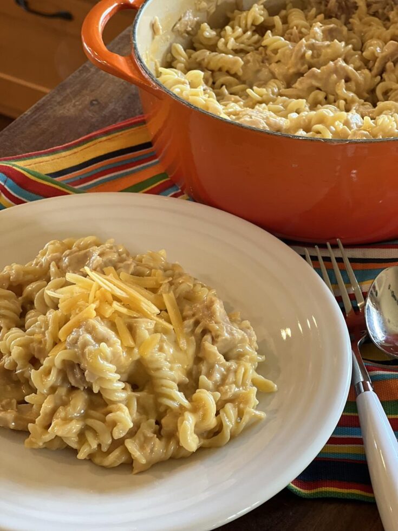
What is the depth value of the fork tine seen at (340, 282)? about 20.0 in
